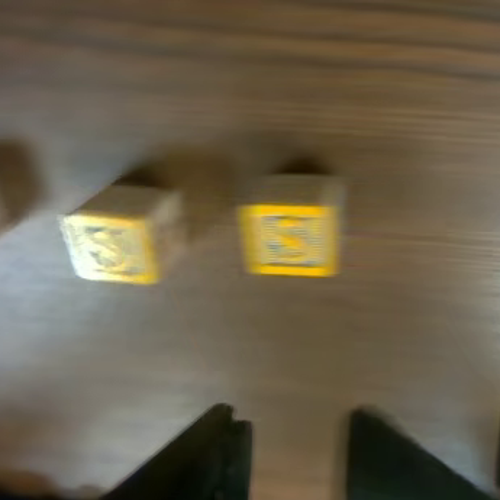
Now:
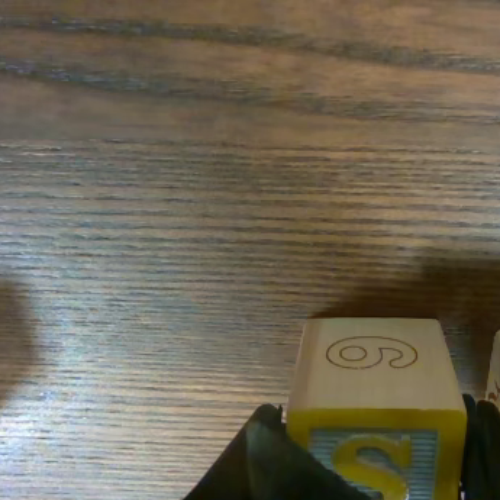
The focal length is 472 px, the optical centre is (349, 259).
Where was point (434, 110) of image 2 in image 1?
[194, 59]
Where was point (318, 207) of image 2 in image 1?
[149, 110]
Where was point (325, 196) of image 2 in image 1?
[152, 104]
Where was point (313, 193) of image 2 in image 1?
[146, 103]
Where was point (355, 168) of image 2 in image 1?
[163, 90]
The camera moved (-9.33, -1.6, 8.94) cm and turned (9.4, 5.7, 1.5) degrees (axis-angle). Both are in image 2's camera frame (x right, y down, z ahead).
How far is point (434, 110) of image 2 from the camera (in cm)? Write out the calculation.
Same point in image 1: (194, 59)
Lens distortion: small
Without the rotation = (194, 59) rotated by (-9.4, -5.7, -1.5) degrees = (146, 144)
Parallax in x = 146 - 434 = -288 px
Pixels from centre = 146 - 349 = -203 px
Depth = (focal length * move right - pixels from centre * move ahead) / parallax = (472 * (-9.33) - (-203) * 8.94) / (-288) = (-4403.76 - (-1814.82)) / (-288) = -2588.94 / (-288) = 9.0 cm
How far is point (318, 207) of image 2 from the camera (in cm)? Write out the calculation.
Same point in image 1: (149, 110)
Lens distortion: small
Without the rotation = (149, 110) rotated by (-9.4, -5.7, -1.5) degrees = (97, 193)
Parallax in x = 97 - 318 = -221 px
Pixels from centre = 97 - 349 = -252 px
Depth = (focal length * move right - pixels from centre * move ahead) / parallax = (472 * (-9.33) - (-252) * 8.94) / (-221) = (-4403.76 - (-2252.88)) / (-221) = -2150.88 / (-221) = 9.7 cm
